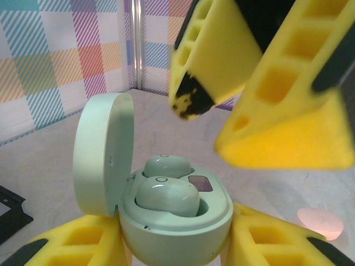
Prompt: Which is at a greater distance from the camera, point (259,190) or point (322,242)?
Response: point (259,190)

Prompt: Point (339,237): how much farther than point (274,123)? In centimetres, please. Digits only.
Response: 24.8

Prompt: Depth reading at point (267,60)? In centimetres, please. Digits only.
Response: 6.3

